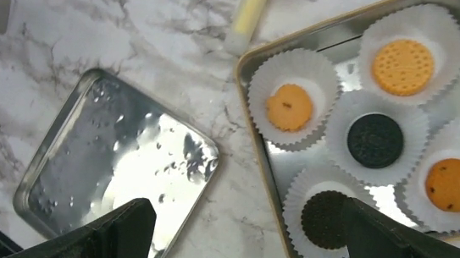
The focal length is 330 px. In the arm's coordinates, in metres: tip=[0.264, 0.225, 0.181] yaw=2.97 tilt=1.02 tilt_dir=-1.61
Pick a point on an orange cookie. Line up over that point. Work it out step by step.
Orange cookie: pixel (453, 185)
Where the gripper would land: (285, 206)
Gap right in the picture ≈ 0.135 m
Gap up in the picture ≈ 0.013 m
Picture right, in the arm's axes = (cos(yaw), sin(yaw)) = (cos(2.97), sin(2.97)) = (-0.985, 0.171)
Picture up, in the arm's axes = (-sin(yaw), cos(yaw)) = (-0.171, -0.985)
Move = gap right × picture right + gap up × picture up = 0.135 × (-0.985, 0.171) + 0.013 × (-0.171, -0.985) = (-0.135, 0.010) m
Goal = tip + move = (0.264, 0.225) + (-0.135, 0.010) = (0.129, 0.235) m
Length of the move = √((-0.135)² + 0.010²) = 0.135 m
Lined up before the move (within 0.02 m)? 0.135 ≥ 0.02, so no
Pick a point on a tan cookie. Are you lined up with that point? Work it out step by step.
Tan cookie: pixel (290, 109)
Where the gripper would land: (285, 206)
Gap right in the picture ≈ 0.004 m
Gap up in the picture ≈ 0.086 m
Picture right, in the arm's axes = (cos(yaw), sin(yaw)) = (cos(2.97), sin(2.97)) = (-0.985, 0.171)
Picture up, in the arm's axes = (-sin(yaw), cos(yaw)) = (-0.171, -0.985)
Move = gap right × picture right + gap up × picture up = 0.004 × (-0.985, 0.171) + 0.086 × (-0.171, -0.985) = (-0.019, -0.084) m
Goal = tip + move = (0.264, 0.225) + (-0.019, -0.084) = (0.245, 0.141) m
Length of the move = √((-0.019)² + (-0.084)²) = 0.086 m
Lined up (within 0.02 m)? 0.086 ≥ 0.02, so no
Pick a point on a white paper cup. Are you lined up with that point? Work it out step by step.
White paper cup: pixel (429, 24)
Where the gripper would land: (285, 206)
Gap right in the picture ≈ 0.124 m
Gap up in the picture ≈ 0.146 m
Picture right, in the arm's axes = (cos(yaw), sin(yaw)) = (cos(2.97), sin(2.97)) = (-0.985, 0.171)
Picture up, in the arm's axes = (-sin(yaw), cos(yaw)) = (-0.171, -0.985)
Move = gap right × picture right + gap up × picture up = 0.124 × (-0.985, 0.171) + 0.146 × (-0.171, -0.985) = (-0.147, -0.123) m
Goal = tip + move = (0.264, 0.225) + (-0.147, -0.123) = (0.117, 0.102) m
Length of the move = √((-0.147)² + (-0.123)²) = 0.192 m
Lined up (within 0.02 m)? 0.192 ≥ 0.02, so no
